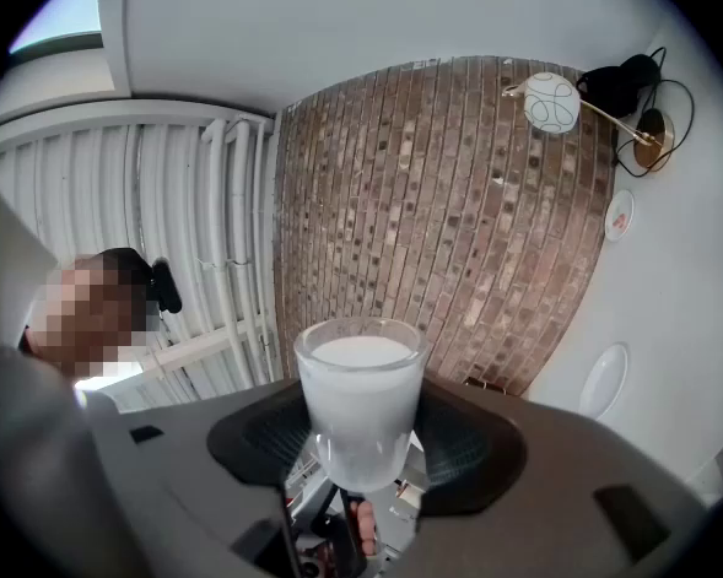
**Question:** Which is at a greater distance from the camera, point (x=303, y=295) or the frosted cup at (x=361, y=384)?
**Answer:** point (x=303, y=295)

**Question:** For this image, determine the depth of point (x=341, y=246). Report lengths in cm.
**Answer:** 95.5

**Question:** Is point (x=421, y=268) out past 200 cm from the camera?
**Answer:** No

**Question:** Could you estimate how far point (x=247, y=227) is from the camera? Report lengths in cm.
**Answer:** 120.5

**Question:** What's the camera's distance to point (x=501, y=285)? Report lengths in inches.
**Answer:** 21.7

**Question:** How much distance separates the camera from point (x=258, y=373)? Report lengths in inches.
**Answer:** 66.5

